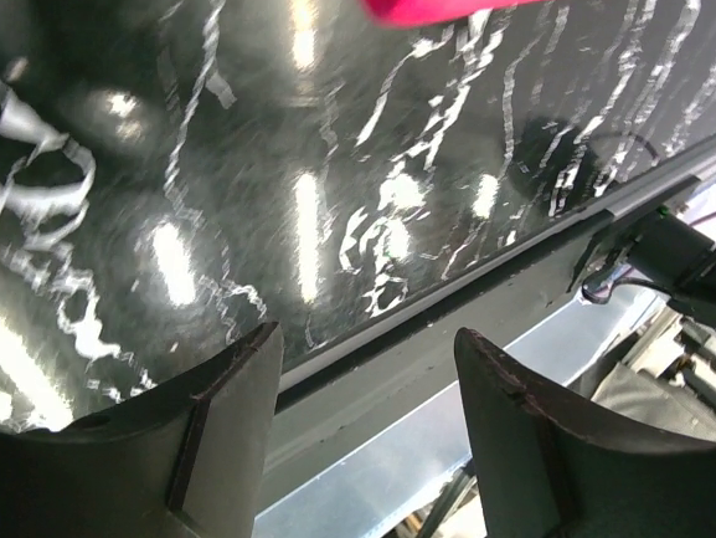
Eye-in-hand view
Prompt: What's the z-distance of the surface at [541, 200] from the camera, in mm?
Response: 311 mm

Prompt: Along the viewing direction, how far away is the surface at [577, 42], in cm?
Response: 22.2 cm

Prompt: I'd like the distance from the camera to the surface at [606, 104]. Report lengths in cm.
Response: 28.1 cm

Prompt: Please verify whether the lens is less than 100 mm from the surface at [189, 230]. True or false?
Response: False

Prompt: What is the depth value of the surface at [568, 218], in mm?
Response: 370 mm

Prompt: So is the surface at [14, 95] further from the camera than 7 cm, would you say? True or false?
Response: True

